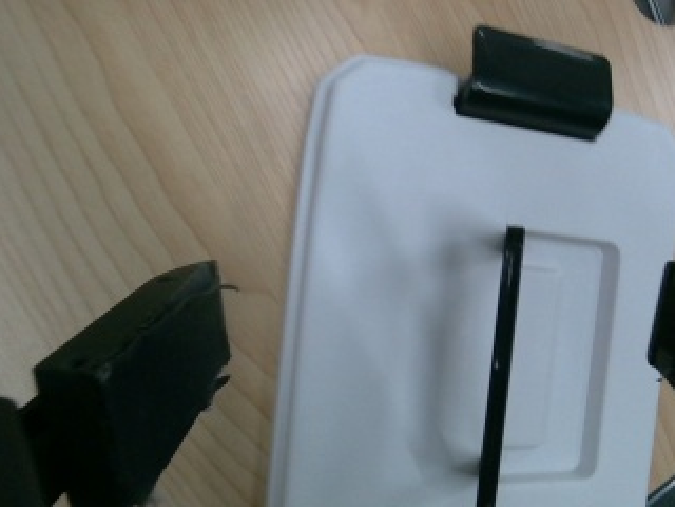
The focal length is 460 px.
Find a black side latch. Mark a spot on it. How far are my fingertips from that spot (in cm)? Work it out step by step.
Where the fingertips would meet: pixel (436, 280), depth ~ 11.2 cm
Black side latch: pixel (536, 87), depth ~ 18.5 cm
Forward = object depth - fingertip depth = 18.5 - 11.2 = 7.3 cm
Right of the fingertips ~ 4.6 cm
Down from the fingertips ~ -7.3 cm
Total distance = sqrt(forward**2 + right**2 + down**2) = sqrt(7.3**2 + 4.6**2 + (-7.3)**2) = 11.3 cm
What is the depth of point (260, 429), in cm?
19.7
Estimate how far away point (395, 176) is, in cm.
18.1
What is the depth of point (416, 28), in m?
0.21
